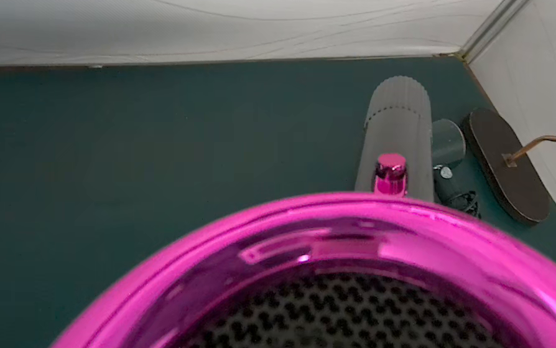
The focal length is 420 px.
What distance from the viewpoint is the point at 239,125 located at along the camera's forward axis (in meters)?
0.548

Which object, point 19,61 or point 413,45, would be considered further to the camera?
point 413,45

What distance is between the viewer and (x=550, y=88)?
2.378ft

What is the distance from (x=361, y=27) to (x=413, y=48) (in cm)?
16.7

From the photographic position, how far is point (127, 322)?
73 millimetres

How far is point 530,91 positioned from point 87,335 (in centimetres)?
88.9

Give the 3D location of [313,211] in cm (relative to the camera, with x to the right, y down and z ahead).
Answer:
(0.7, 0.6, 7.8)

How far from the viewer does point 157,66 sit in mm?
550

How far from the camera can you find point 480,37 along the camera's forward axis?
2.682 feet

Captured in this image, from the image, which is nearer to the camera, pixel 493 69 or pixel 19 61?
pixel 19 61

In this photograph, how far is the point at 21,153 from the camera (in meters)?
0.447

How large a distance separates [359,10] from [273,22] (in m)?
0.143

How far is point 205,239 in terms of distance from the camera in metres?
0.078

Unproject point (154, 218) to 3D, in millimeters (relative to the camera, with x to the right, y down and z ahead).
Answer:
(-120, 40, 456)

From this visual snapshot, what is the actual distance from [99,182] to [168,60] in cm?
17.9

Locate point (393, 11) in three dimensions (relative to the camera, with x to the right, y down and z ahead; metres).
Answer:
(0.192, -0.252, 0.653)

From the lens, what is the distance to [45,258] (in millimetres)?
411

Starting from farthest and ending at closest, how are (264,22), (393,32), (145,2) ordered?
(393,32) > (264,22) > (145,2)

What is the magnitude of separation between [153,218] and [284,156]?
0.174 metres

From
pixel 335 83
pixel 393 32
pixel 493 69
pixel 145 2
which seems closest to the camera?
pixel 145 2

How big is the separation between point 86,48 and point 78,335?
0.488m

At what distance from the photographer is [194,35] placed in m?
0.546

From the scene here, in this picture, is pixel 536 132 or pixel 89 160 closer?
pixel 89 160
